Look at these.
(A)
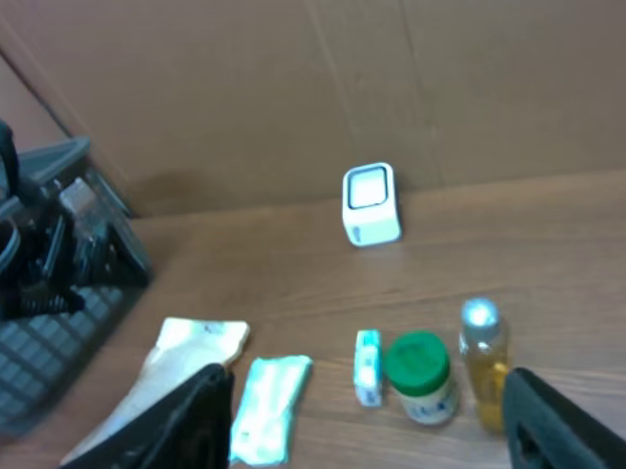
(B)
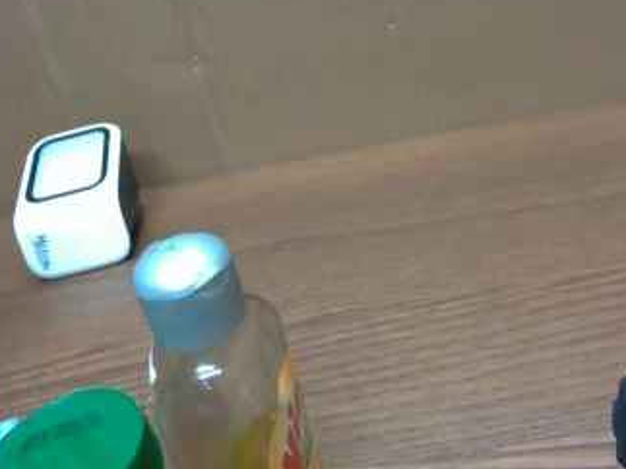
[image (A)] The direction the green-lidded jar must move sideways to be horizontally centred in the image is left.
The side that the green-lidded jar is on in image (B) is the left.
